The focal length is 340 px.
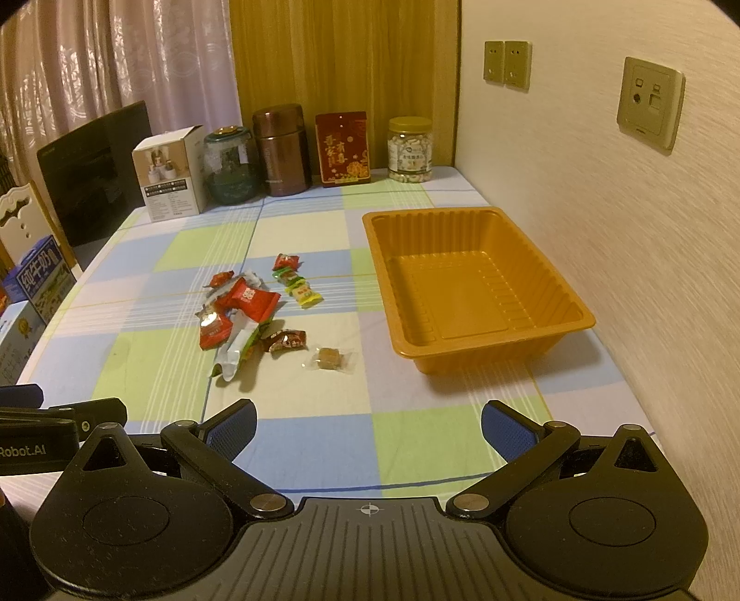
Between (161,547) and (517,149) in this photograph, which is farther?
(517,149)

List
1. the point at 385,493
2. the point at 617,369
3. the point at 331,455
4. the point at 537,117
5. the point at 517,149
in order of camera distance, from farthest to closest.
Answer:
the point at 517,149
the point at 537,117
the point at 617,369
the point at 331,455
the point at 385,493

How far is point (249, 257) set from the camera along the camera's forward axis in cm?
53.3

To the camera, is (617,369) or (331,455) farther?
(617,369)

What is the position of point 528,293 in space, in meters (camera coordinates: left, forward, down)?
(-0.202, 0.402, -0.034)

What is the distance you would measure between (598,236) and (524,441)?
371mm

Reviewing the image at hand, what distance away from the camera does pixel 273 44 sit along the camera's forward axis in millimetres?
547

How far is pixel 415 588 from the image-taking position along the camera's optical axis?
38mm

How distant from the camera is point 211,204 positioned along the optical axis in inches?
27.81

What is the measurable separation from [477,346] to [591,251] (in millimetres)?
235

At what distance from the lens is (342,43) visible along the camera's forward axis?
567 mm

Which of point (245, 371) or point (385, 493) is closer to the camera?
point (385, 493)

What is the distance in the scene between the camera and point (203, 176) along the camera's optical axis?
656mm

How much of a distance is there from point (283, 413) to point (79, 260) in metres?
1.101

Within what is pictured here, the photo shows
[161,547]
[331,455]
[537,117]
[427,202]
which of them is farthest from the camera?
[427,202]

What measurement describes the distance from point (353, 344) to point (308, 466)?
15.0 centimetres

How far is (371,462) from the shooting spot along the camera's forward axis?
0.280 meters

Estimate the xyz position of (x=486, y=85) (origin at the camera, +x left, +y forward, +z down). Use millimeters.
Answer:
(-234, 540, -466)

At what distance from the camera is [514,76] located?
427 mm

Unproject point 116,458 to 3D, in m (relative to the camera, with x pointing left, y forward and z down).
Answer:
(0.065, 0.067, 0.036)

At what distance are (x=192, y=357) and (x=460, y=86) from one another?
0.781 meters

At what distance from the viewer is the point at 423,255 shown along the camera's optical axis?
0.502m

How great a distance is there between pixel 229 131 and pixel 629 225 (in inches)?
28.32
